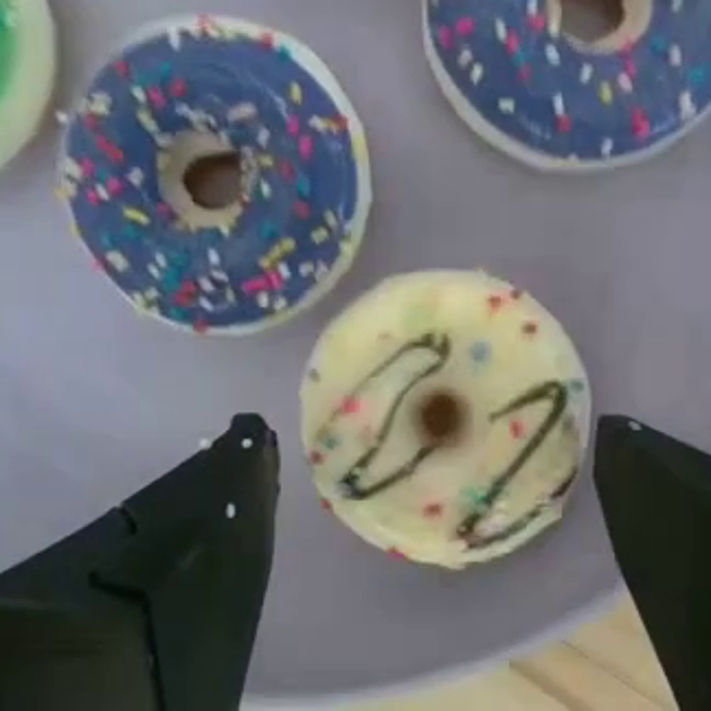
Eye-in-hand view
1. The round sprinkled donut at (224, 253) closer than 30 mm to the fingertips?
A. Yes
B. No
B.
